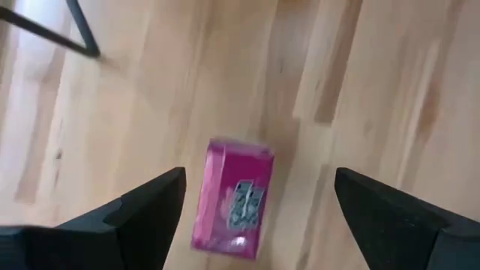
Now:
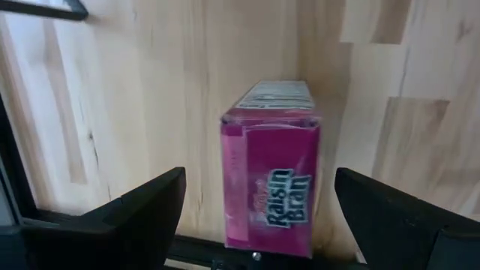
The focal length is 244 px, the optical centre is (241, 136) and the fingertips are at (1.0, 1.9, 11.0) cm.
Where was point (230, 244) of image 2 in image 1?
[193, 244]
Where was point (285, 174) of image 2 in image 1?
[247, 184]
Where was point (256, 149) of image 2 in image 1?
[229, 167]
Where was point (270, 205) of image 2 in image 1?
[233, 209]
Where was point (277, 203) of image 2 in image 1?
[238, 207]
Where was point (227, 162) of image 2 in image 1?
[208, 174]
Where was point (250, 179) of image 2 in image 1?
[221, 188]
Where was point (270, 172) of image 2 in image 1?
[237, 182]
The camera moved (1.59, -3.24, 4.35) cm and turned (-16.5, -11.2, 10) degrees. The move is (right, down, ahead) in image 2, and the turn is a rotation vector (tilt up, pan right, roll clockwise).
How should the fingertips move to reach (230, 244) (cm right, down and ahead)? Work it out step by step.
Match in image 1: (193, 244)
Lens distortion: small
With the camera's turn undone = (193, 244) rotated by (16.5, 11.2, -10) degrees = (255, 169)
Parallax in y = 169 − 244 = -75 px
Pixels from centre = 169 − 136 = 33 px
Depth = (focal length × move down − pixels from centre × move ahead) / parallax = (244 × (-3.24) − 33 × 4.35) / (-75) = (-790.56 − 143.55) / (-75) = -934.11 / (-75) = 12.5 cm
Right of the camera = (x − centre x) × depth / focal length = (230 − 241) × 12.5 / 244 = -0.6 cm
Down from the camera = (y − centre y) × depth / focal length = (244 − 136) × 12.5 / 244 = 5.5 cm
Offset = (right, down, depth) − fingertips = (-0.6, 5.5, 12.5) − (1.0, 1.9, 11.0) = (-1.6, 3.6, 1.5) cm
Would closing now pinch that exact spot? no
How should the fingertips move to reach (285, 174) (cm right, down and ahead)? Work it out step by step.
Match in image 1: (247, 184)
Lens distortion: small
With the camera's turn undone = (247, 184) rotated by (16.5, 11.2, -10) degrees = (297, 107)
Parallax in y = 107 − 174 = -67 px
Pixels from centre = 107 − 136 = -29 px
Depth = (focal length × move down − pixels from centre × move ahead) / parallax = (244 × (-3.24) − (-29) × 4.35) / (-67) = (-790.56 − (-126.15)) / (-67) = -664.41 / (-67) = 9.9 cm
Right of the camera = (x − centre x) × depth / focal length = (285 − 241) × 9.9 / 244 = 1.8 cm
Down from the camera = (y − centre y) × depth / focal length = (174 − 136) × 9.9 / 244 = 1.5 cm
Offset = (right, down, depth) − fingertips = (1.8, 1.5, 9.9) − (1.0, 1.9, 11.0) = (0.8, -0.4, -1.1) cm
Would closing now pinch that exact spot? yes
